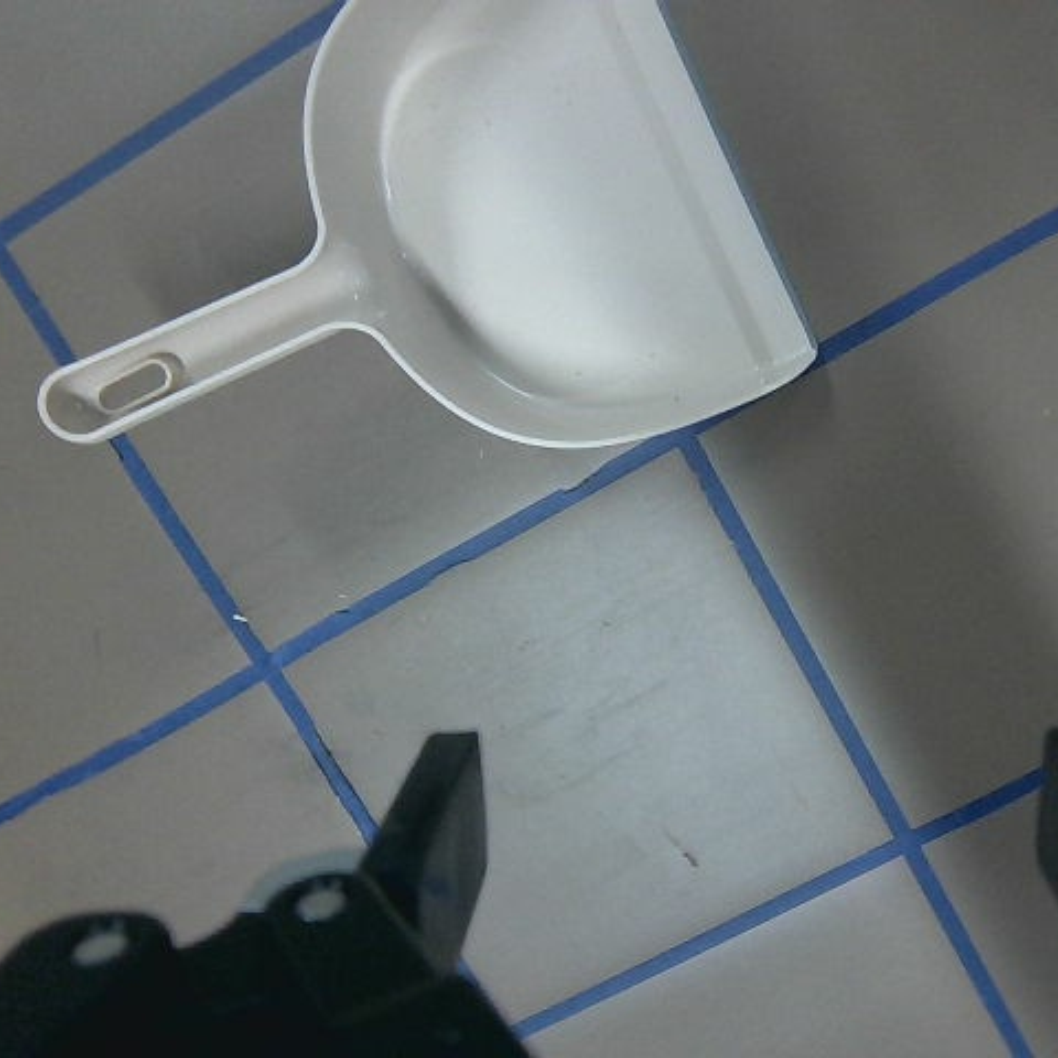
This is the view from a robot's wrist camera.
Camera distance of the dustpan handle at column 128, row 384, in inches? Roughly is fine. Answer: approximately 18 inches
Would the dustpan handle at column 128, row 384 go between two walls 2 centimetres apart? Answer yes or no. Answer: no
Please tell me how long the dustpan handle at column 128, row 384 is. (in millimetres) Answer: approximately 156 millimetres
